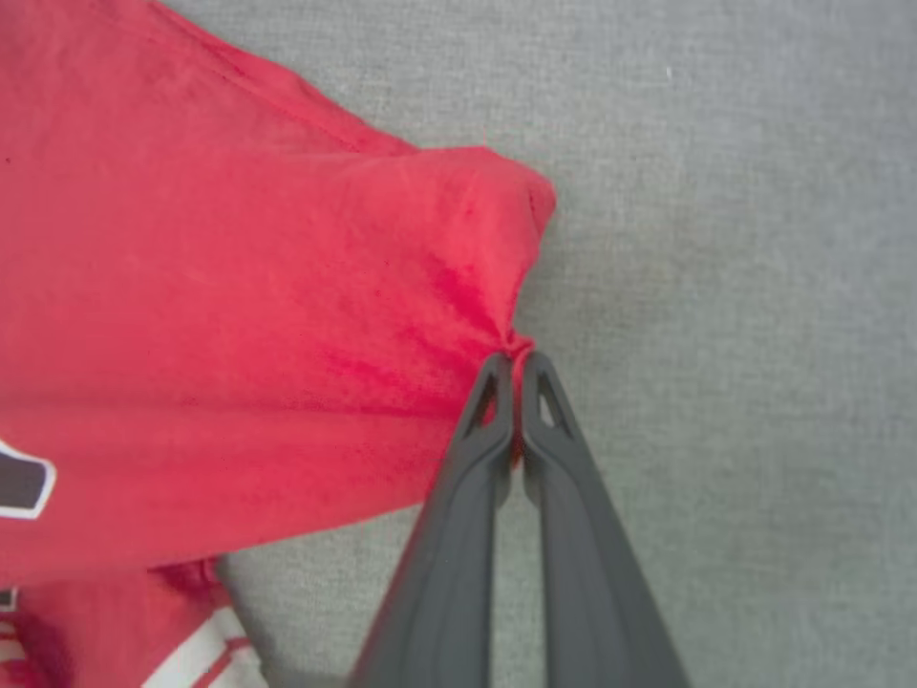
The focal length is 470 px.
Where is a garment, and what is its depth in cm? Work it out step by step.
Position in the image: (214, 273)
Endpoints: (228, 45), (228, 550)
Size in pixels = 550 - 45 = 505 px
Actual size ≈ 17.5 cm
Distance = focal length * actual size / size in pixels = 470 * 17.5 / 505 = 16.3 cm
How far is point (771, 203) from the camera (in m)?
0.16
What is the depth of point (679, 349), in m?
0.15
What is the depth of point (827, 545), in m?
0.15
